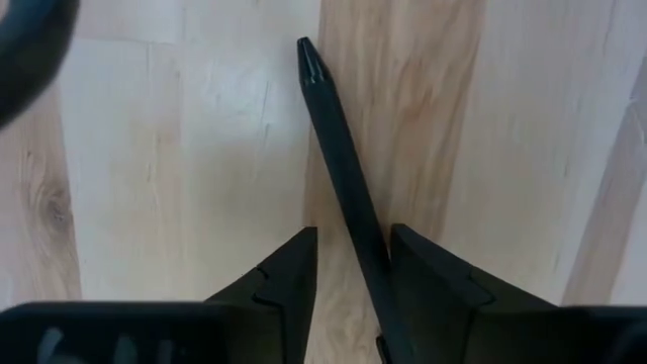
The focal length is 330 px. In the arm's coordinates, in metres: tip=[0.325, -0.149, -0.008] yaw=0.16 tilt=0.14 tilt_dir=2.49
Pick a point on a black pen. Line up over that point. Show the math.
Black pen: at (339, 167)
Where the gripper would land: (356, 242)
Offset right in the image ≈ -0.006 m
Offset up in the image ≈ 0.027 m
Image right, in the arm's axes = (cos(yaw), sin(yaw)) = (cos(0.16), sin(0.16)) = (0.987, 0.159)
Image up, in the arm's axes = (-sin(yaw), cos(yaw)) = (-0.159, 0.987)
Move = offset right × image right + offset up × image up = -0.006 × (0.987, 0.159) + 0.027 × (-0.159, 0.987) = (-0.010, 0.026) m
Target = tip + move = (0.325, -0.149) + (-0.010, 0.026) = (0.315, -0.123) m
Length of the move = √((-0.010)² + 0.026²) = 0.028 m
Lined up before the move (within 0.02 m)? 0.028 ≥ 0.02, so no
